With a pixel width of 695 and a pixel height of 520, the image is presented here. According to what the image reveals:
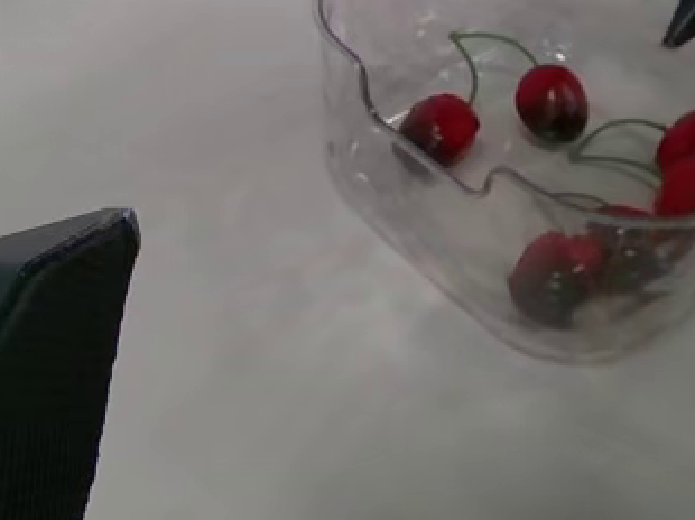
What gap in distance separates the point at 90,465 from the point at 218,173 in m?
0.249

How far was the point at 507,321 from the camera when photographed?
0.284 metres

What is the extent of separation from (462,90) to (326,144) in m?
0.065

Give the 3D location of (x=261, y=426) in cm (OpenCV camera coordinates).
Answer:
(-2.5, 4.8, 26.2)

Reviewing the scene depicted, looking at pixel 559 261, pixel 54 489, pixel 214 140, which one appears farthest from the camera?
pixel 214 140

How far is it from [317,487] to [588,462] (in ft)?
0.256

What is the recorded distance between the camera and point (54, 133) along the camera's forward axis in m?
0.342

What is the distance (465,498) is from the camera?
0.819 feet

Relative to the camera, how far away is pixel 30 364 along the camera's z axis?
0.236 feet

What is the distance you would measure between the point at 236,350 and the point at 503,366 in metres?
0.083

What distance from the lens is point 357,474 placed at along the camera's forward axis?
0.832ft

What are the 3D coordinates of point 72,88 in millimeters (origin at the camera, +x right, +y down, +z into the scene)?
(-113, -71, 360)

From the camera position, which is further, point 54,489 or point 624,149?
point 624,149

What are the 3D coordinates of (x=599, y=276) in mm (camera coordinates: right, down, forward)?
(73, 4, 256)

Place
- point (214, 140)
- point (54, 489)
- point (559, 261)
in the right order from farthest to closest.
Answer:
point (214, 140), point (559, 261), point (54, 489)

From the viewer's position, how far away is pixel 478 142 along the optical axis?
1.128 ft

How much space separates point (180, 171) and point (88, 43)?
0.308 feet

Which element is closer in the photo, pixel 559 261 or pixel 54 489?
pixel 54 489

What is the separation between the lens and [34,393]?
0.239 ft

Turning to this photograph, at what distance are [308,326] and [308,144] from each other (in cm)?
8.4

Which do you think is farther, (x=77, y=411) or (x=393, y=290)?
(x=393, y=290)

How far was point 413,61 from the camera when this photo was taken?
0.356 m

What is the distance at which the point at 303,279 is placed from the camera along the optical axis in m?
0.300
